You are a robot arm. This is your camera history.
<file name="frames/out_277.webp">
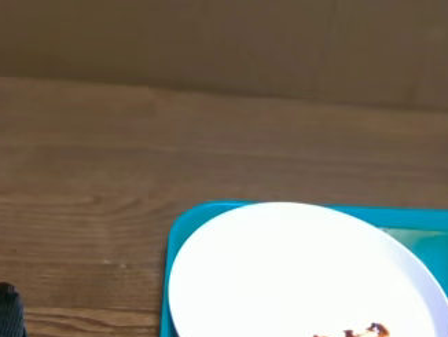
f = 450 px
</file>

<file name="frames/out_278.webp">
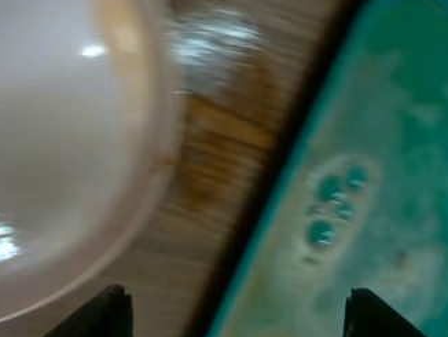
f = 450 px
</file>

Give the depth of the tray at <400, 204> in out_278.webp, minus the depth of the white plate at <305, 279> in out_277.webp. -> -7 centimeters
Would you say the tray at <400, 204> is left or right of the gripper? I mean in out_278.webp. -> right
